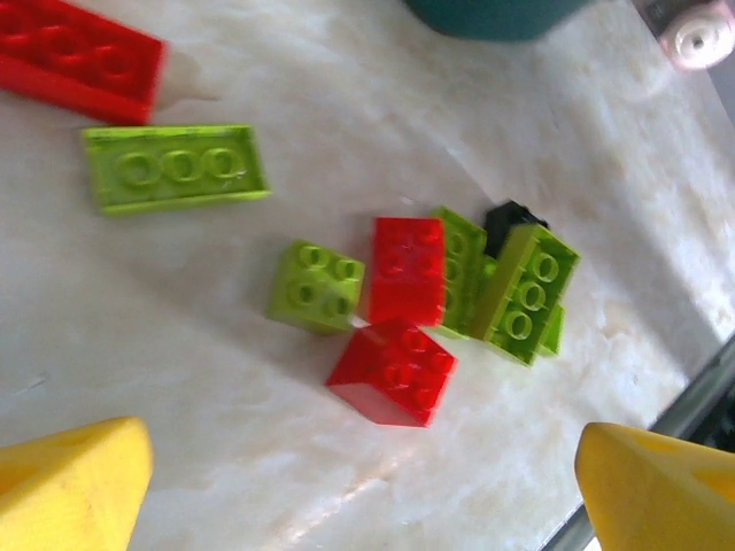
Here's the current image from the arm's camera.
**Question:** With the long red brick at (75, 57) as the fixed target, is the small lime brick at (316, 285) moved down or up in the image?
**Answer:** Up

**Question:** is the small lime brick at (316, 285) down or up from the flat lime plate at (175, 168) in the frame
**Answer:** Down

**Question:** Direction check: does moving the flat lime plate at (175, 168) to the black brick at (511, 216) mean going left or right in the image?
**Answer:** Right

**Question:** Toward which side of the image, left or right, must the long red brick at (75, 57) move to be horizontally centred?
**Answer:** Right

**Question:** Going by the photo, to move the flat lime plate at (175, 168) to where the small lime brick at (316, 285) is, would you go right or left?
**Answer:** Right

